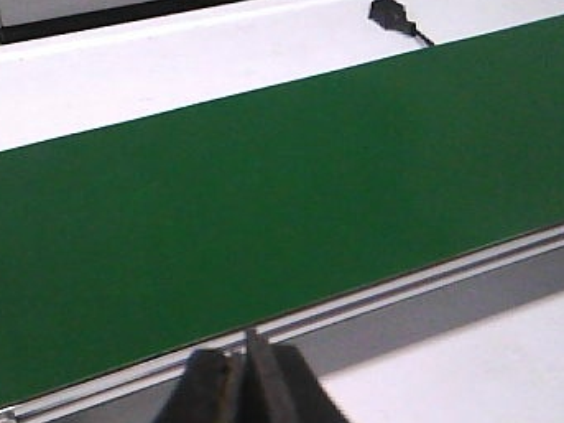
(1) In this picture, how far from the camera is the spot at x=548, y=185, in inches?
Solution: approx. 16.9in
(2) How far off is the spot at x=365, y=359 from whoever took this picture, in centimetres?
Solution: approx. 43.3cm
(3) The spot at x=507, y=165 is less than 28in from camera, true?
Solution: yep
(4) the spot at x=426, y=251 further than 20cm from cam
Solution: yep
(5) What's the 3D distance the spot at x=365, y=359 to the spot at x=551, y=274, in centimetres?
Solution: approx. 11.9cm
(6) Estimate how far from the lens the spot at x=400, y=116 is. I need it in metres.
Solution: approx. 0.459m
